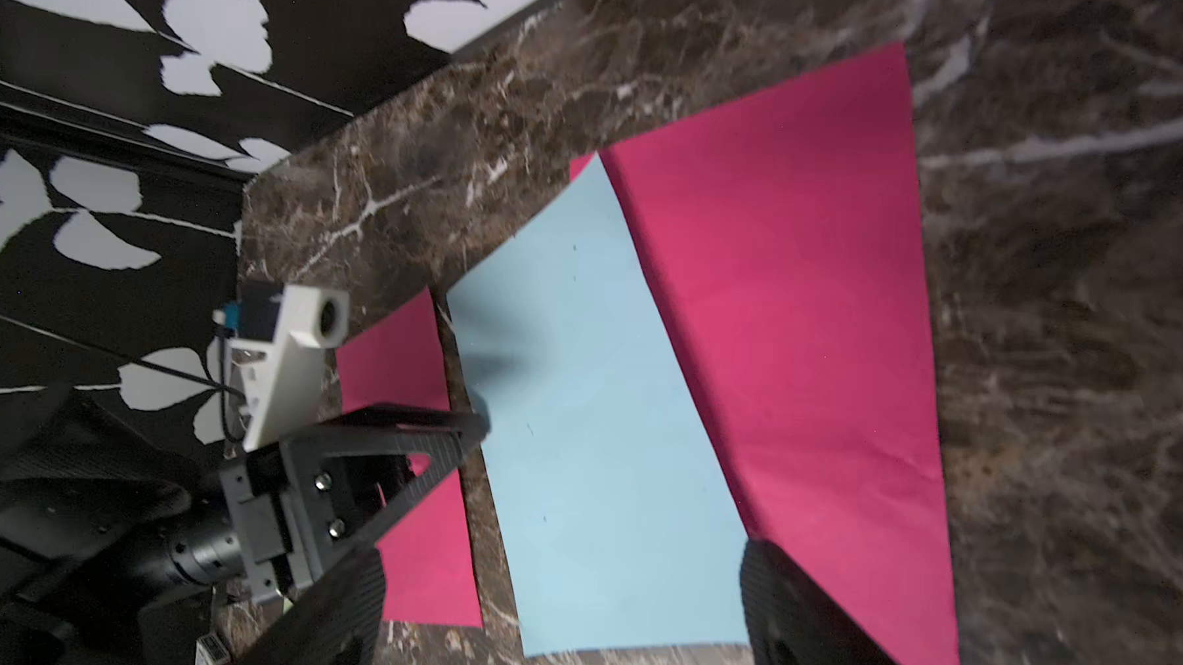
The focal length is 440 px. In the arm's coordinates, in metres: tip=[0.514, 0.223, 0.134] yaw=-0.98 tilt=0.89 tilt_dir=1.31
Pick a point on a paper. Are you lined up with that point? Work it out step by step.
Paper: pixel (617, 515)
Where the gripper would land if it went straight down: (734, 476)
Offset right in the image ≈ -0.057 m
Offset up in the image ≈ -0.024 m
Image right, in the arm's axes = (cos(yaw), sin(yaw)) = (cos(-0.98), sin(-0.98)) = (0.557, -0.830)
Image up, in the arm's axes = (-sin(yaw), cos(yaw)) = (0.830, 0.557)
Move = offset right * image right + offset up * image up = -0.057 * (0.557, -0.830) + (-0.024) * (0.830, 0.557) = (-0.052, 0.034) m
New position = tip + move = (0.514, 0.223) + (-0.052, 0.034) = (0.462, 0.257) m
Length of the move = sqrt((-0.052)^2 + 0.034^2) = 0.062 m
Lined up (within 0.02 m)? 0.062 >= 0.02, so no
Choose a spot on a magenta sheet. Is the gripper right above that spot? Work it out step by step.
Magenta sheet: pixel (770, 201)
Where the gripper would land if it went straight down: (734, 476)
Offset right in the image ≈ 0.022 m
Offset up in the image ≈ 0.105 m
Image right, in the arm's axes = (cos(yaw), sin(yaw)) = (cos(-0.98), sin(-0.98)) = (0.557, -0.830)
Image up, in the arm's axes = (-sin(yaw), cos(yaw)) = (0.830, 0.557)
Move = offset right * image right + offset up * image up = 0.022 * (0.557, -0.830) + 0.105 * (0.830, 0.557) = (0.099, 0.040) m
New position = tip + move = (0.514, 0.223) + (0.099, 0.040) = (0.613, 0.263) m
Length of the move = sqrt(0.099^2 + 0.040^2) = 0.107 m
Lined up (within 0.02 m)? 0.107 >= 0.02, so no
